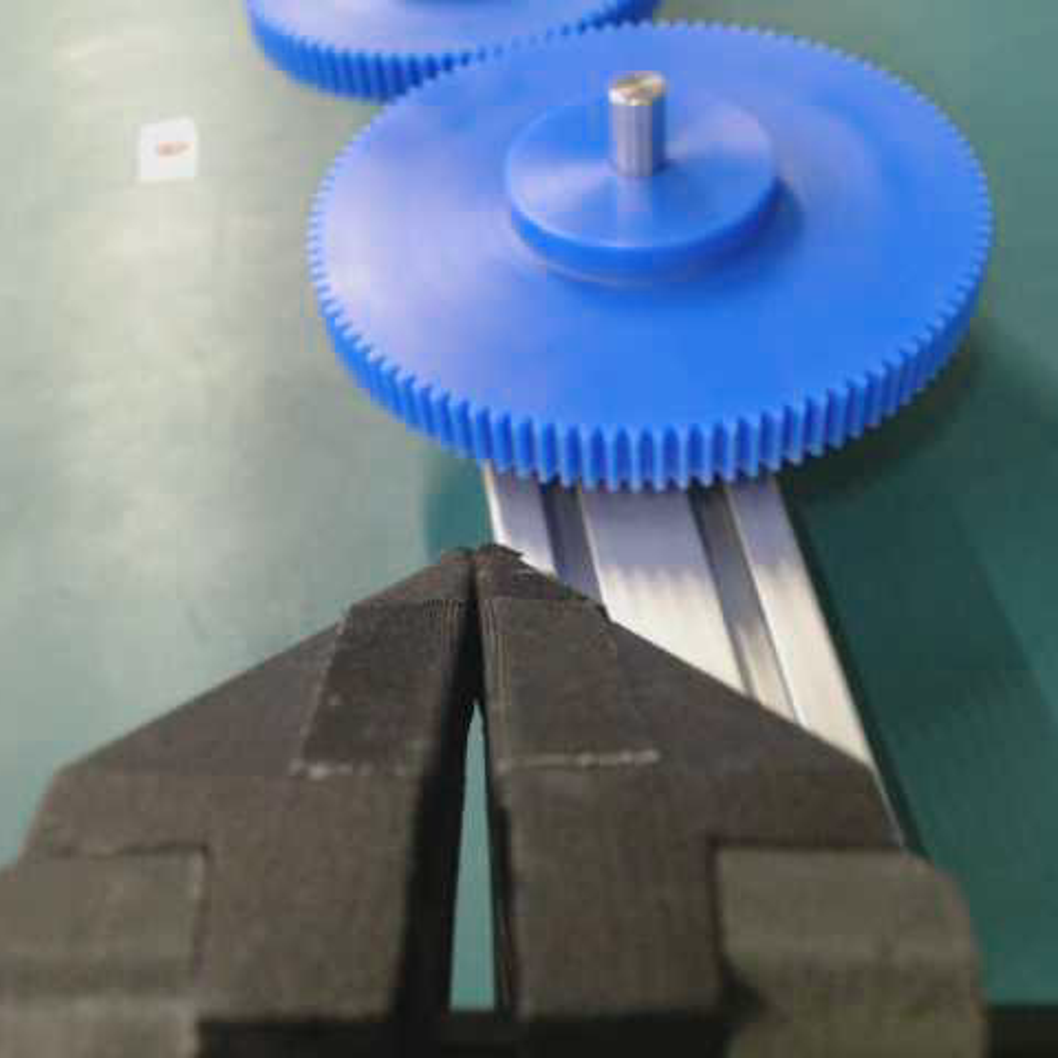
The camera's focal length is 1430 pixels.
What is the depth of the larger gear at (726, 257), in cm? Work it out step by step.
Actual span: about 14.7 cm
Edges: (311, 257), (986, 257)
Span in the image = 986 - 311 = 675 px
Depth = focal length * actual span / span in the image = 1430 * 14.7 / 675 = 31.1 cm
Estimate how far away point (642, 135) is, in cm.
30.6
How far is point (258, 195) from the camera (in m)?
0.43
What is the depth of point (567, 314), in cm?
30.4
